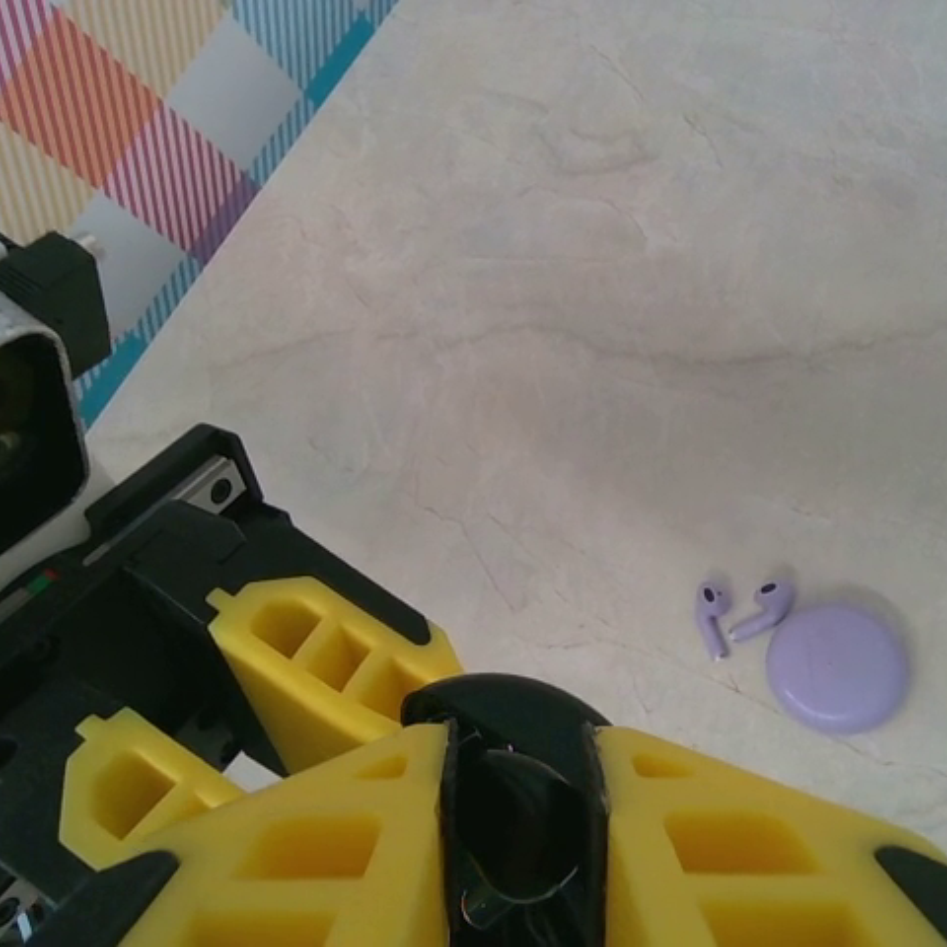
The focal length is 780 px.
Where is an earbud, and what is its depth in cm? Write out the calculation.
Location: (776, 596)
Edge pixels: (747, 638), (786, 581)
Apparent span = sqrt((786 - 747)**2 + (638 - 581)**2) = 69 px
Real span ~ 2.9 cm
Depth = focal length * real span / apparent span = 780 * 2.9 / 69 = 32.8 cm
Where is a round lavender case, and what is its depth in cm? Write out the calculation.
Location: (837, 661)
Edge pixels: (768, 668), (908, 668)
Apparent span = 908 - 768 = 140 px
Real span ~ 4.9 cm
Depth = focal length * real span / apparent span = 780 * 4.9 / 140 = 27.3 cm
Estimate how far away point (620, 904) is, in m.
0.07
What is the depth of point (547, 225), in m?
0.46
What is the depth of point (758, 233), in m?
0.39
